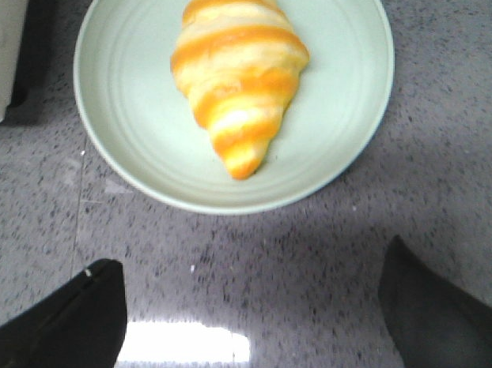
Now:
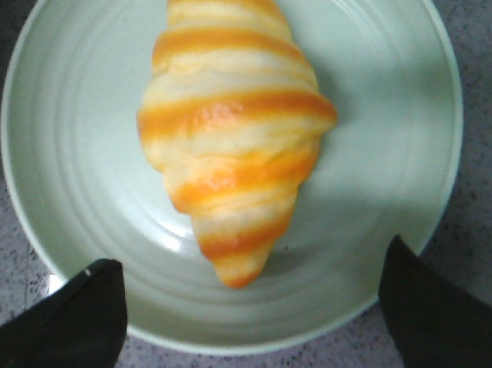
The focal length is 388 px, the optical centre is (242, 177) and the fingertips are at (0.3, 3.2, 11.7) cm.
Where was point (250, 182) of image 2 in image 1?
[251, 88]
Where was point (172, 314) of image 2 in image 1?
[195, 197]
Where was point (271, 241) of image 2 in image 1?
[266, 139]
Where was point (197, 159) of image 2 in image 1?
[214, 74]
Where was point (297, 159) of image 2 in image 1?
[282, 76]
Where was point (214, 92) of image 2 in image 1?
[227, 26]
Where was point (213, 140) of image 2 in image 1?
[226, 58]
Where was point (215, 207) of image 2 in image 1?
[227, 108]
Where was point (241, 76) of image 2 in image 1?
[244, 18]
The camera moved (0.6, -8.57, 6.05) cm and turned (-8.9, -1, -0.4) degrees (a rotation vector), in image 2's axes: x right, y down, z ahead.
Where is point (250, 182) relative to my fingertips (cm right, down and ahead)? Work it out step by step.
Same point in image 1: (251, 88)
Lens distortion: small
With the camera's turn undone = (251, 88) rotated by (8.9, 1, 0.4) degrees = (259, 22)
Shift in y = 22 - 182 = -160 px
Pixels from centre = 22 - 177 = -155 px
Depth = (focal length × move down - pixels from centre × move ahead) / shift = (388 × (-8.57) - (-155) × 6.05) / (-160) = (-3325.16 - (-937.75)) / (-160) = -2387.41 / (-160) = 14.9 cm
Right of the camera = (x - centre x) × depth / focal length = (250 - 242) × 14.9 / 388 = 0.3 cm
Down from the camera = (y - centre y) × depth / focal length = (182 - 177) × 14.9 / 388 = 0.2 cm
From the fingertips = (right, down, depth) - fingertips = (0.3, 0.2, 14.9) - (0.3, 3.2, 11.7) = (0.0, -3.0, 3.2) cm
Would closing now pinch that exact spot? no
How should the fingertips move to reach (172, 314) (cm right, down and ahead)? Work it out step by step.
Same point in image 1: (195, 197)
Lens distortion: small
With the camera's turn undone = (195, 197) rotated by (8.9, 1, 0.4) degrees = (202, 136)
Shift in y = 136 - 314 = -178 px
Pixels from centre = 136 - 177 = -41 px
Depth = (focal length × move down - pixels from centre × move ahead) / shift = (388 × (-8.57) - (-41) × 6.05) / (-178) = (-3325.16 - (-248.05)) / (-178) = -3077.11 / (-178) = 17.3 cm
Right of the camera = (x - centre x) × depth / focal length = (172 - 242) × 17.3 / 388 = -3.1 cm
Down from the camera = (y - centre y) × depth / focal length = (314 - 177) × 17.3 / 388 = 6.1 cm
From the fingertips = (right, down, depth) - fingertips = (-3.1, 6.1, 17.3) - (0.3, 3.2, 11.7) = (-3.4, 2.9, 5.6) cm
Would closing now pinch that exact spot? no
